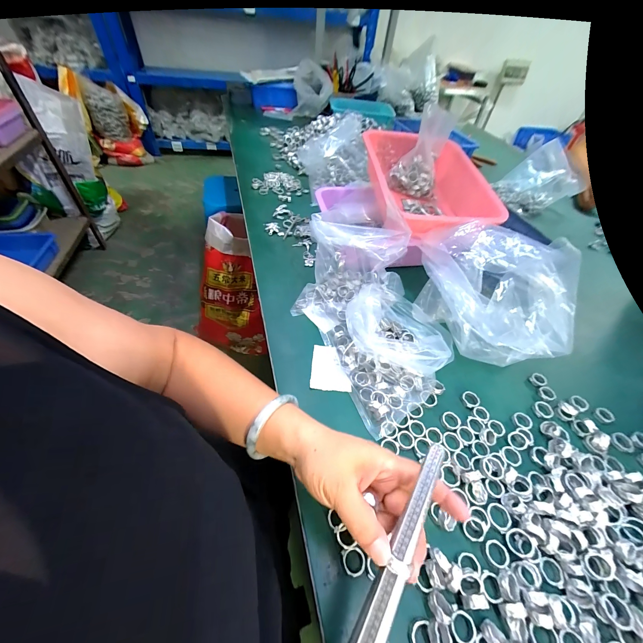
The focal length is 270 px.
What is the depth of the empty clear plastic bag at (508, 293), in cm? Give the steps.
Edge pixels: (415, 300), (576, 300)
Physical span ≈ 24.8 cm
Span in the image = 576 − 415 = 161 px
Depth = focal length × physical span / span in the image = 270 × 24.8 / 161 = 41.6 cm
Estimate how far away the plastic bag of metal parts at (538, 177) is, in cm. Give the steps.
Edge pixels: (497, 194), (567, 156)
Physical span ≈ 22.7 cm
Span in the image = √((567 − 497)² + (194 − 156)²) = 80 px
Depth = focal length × physical span / span in the image = 270 × 22.7 / 80 = 76.6 cm
